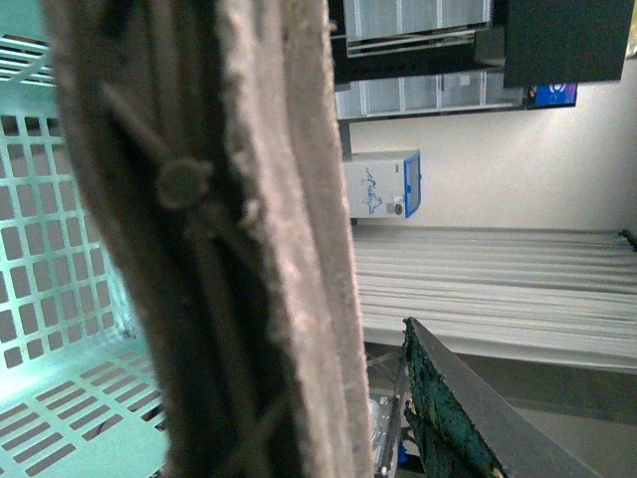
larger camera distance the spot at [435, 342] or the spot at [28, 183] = the spot at [28, 183]
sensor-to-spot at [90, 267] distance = 31.9 centimeters
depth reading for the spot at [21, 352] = 28.3 centimeters
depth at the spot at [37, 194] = 28.1 centimeters
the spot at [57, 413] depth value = 28.1 centimeters
